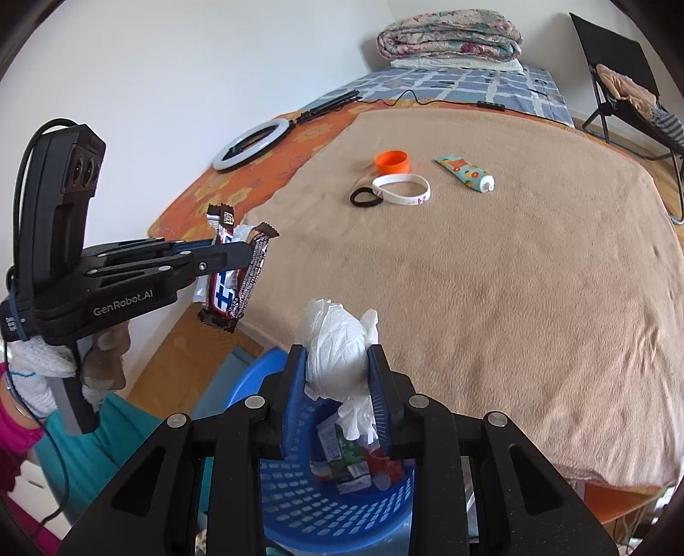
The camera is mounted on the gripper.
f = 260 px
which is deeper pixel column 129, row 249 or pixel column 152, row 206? Between pixel column 129, row 249 and pixel column 152, row 206, the object deeper in the scene is pixel column 152, row 206.
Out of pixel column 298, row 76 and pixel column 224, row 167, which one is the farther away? Between pixel column 298, row 76 and pixel column 224, row 167, the more distant from the lens is pixel column 298, row 76.
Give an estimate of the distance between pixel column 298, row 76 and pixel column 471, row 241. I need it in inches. Measured point to point, pixel column 298, row 76 and pixel column 471, row 241 are 41.8in apart.
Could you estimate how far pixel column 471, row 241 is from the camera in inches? The z-distance from the camera to pixel column 471, row 241 is 9.3in.
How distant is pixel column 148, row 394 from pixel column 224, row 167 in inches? Measured point to point, pixel column 224, row 167 and pixel column 148, row 394 are 30.1in apart.
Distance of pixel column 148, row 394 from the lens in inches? The photo places pixel column 148, row 394 at a depth of 26.3in.
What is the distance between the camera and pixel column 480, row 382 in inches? From the lens, pixel column 480, row 382 is about 6.5in away.
